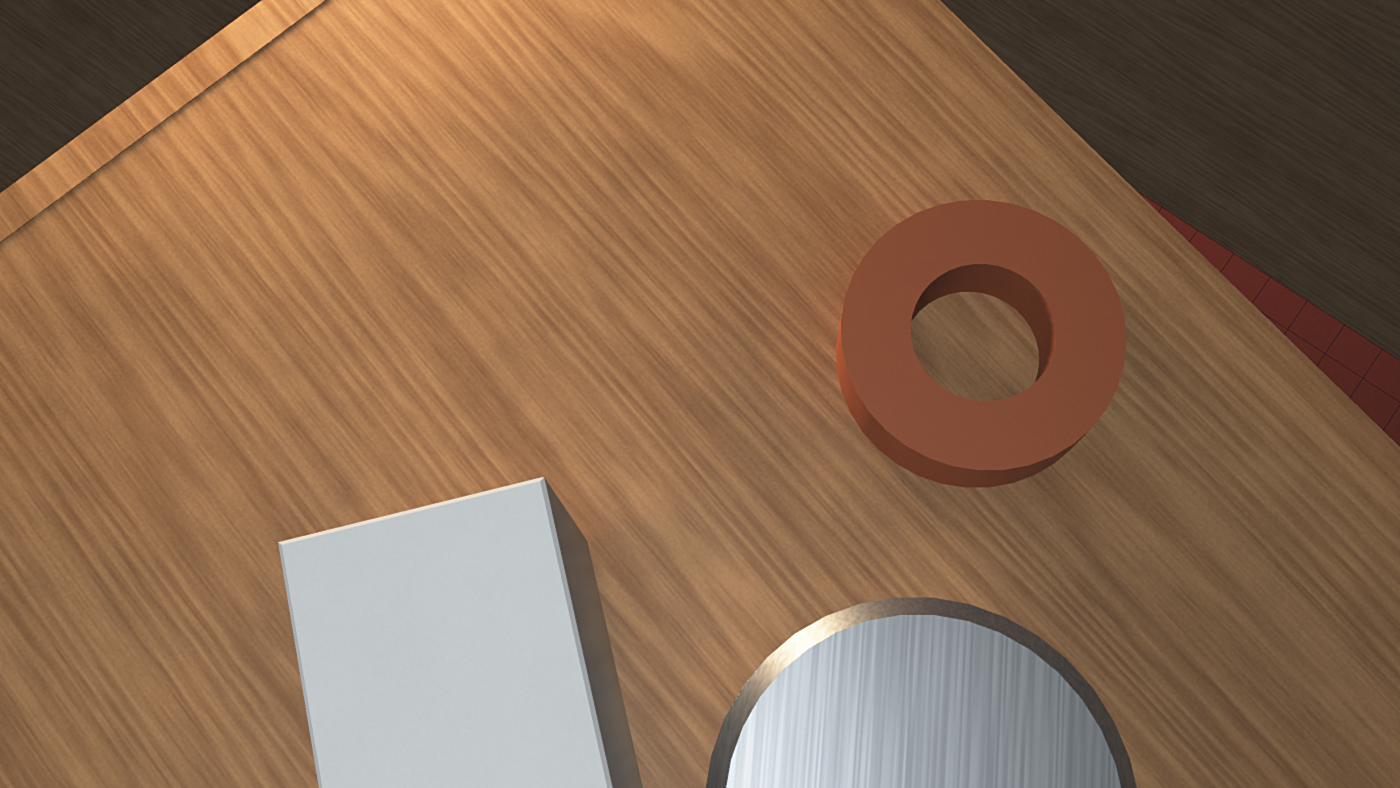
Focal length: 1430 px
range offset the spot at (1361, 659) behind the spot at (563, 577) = 62 millimeters
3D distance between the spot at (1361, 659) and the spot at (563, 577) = 182 millimeters
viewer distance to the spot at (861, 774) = 277 millimeters
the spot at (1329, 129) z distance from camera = 1652 millimeters
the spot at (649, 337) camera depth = 339 millimeters
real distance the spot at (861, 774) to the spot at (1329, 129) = 1587 millimeters
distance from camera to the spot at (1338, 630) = 316 millimeters
